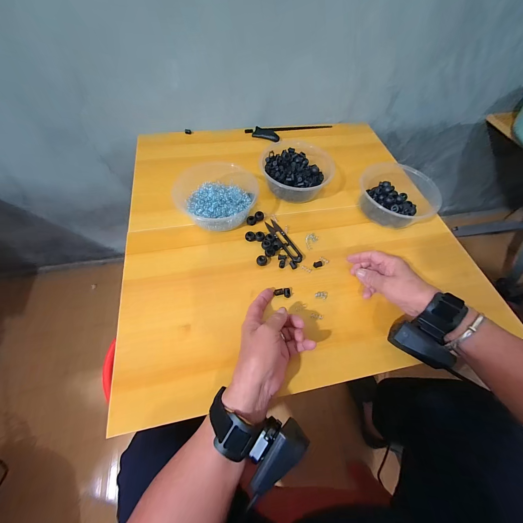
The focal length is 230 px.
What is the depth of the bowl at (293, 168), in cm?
47.1
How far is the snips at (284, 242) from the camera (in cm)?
41.1
